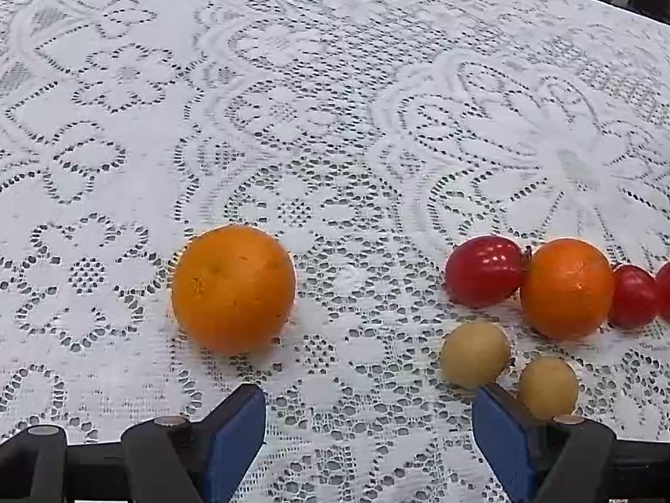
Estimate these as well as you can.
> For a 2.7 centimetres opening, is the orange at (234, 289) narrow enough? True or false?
false
